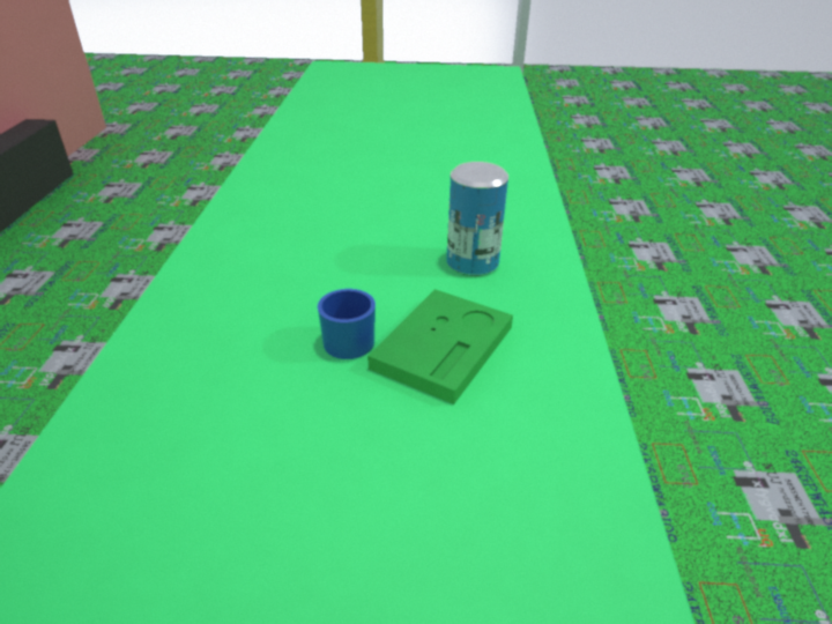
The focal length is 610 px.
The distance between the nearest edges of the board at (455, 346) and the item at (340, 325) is 1.3 centimetres.
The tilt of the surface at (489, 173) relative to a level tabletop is 0°.
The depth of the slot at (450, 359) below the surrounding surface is 0.5 centimetres.
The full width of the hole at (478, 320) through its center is 3.4 centimetres.
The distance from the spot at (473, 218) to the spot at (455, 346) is 16.3 centimetres.
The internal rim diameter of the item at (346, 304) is 4.9 centimetres.
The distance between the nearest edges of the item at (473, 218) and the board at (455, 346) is 6.4 centimetres.
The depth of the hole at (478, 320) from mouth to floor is 0.3 centimetres.
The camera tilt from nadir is 54°.
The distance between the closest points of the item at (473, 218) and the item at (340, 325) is 15.0 centimetres.
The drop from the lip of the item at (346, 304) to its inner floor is 4.0 centimetres.
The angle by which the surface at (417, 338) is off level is 0°.
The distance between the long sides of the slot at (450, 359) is 1.4 centimetres.
